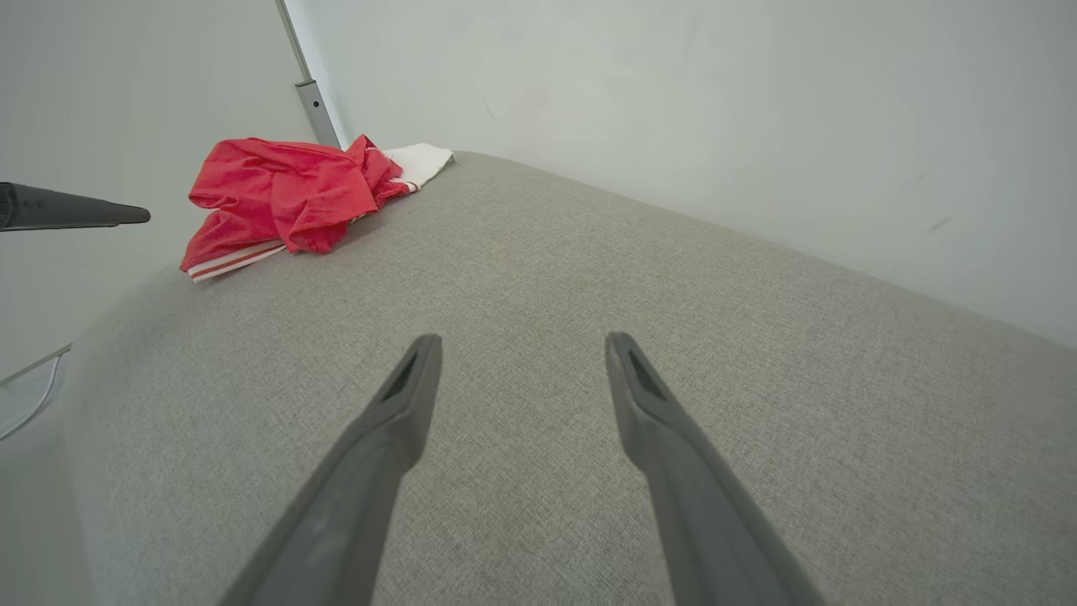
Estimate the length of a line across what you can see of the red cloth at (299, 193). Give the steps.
Actual size: about 17.9 cm
Edge pixels: (200, 206), (391, 181)
Apparent size = sqrt((391 - 200)^2 + (206 - 181)^2) = 193 px
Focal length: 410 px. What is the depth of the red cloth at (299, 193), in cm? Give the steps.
Distance = focal length * actual size / apparent size = 410 * 17.9 / 193 = 38.0 cm
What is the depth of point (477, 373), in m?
0.23
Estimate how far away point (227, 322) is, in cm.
30.2
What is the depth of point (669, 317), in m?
0.26
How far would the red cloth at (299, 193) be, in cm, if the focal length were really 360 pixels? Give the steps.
Distance = focal length * actual size / apparent size = 360 * 17.9 / 193 = 33.4 cm
